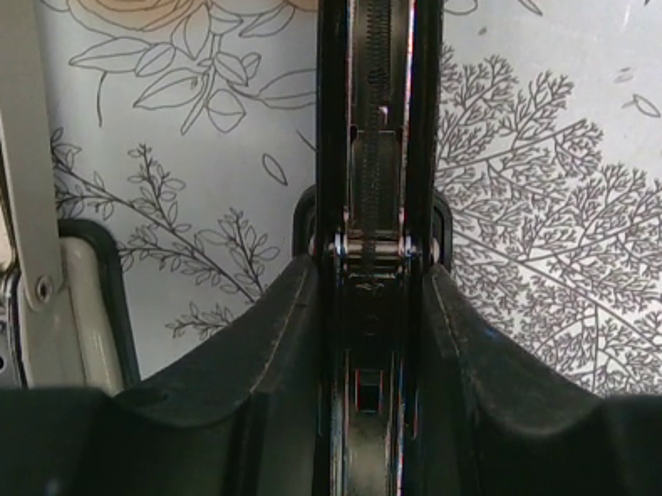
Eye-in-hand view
The TCP must translate sideways to align with the stapler at (359,439), by 0.2 cm left.
From the lens, the stapler at (359,439) is about 14.2 cm away.
